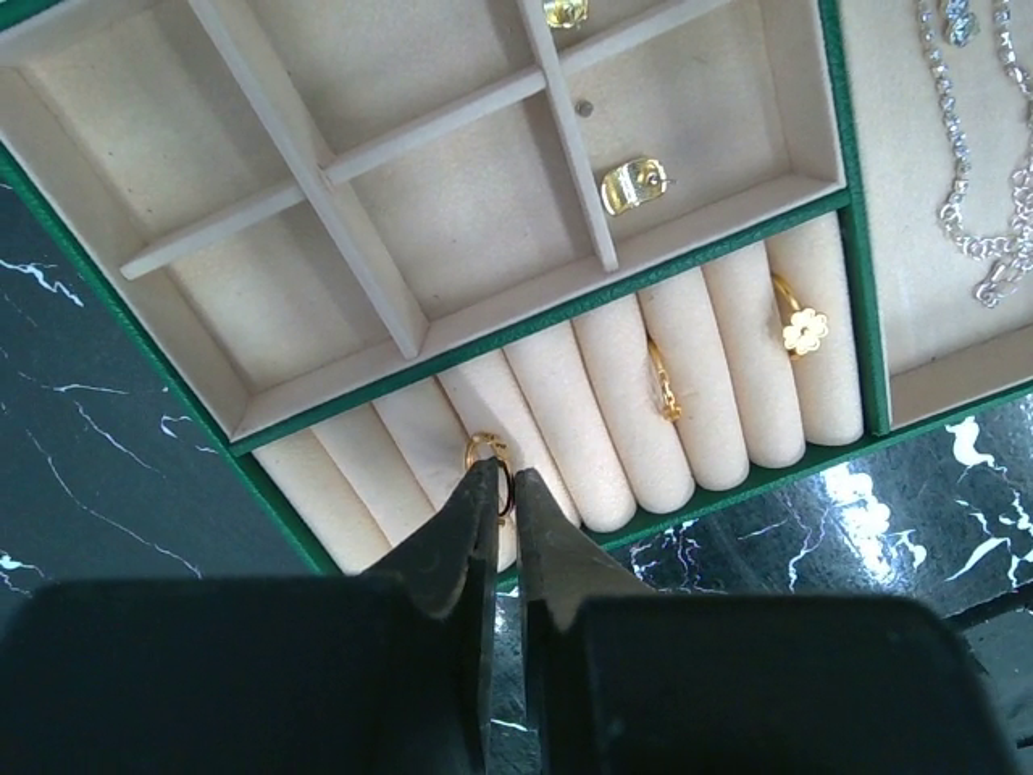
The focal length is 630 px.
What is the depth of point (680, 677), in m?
0.03
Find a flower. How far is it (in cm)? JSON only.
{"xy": [804, 331], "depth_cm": 13.7}
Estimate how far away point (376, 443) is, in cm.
15.2
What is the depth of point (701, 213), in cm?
14.0
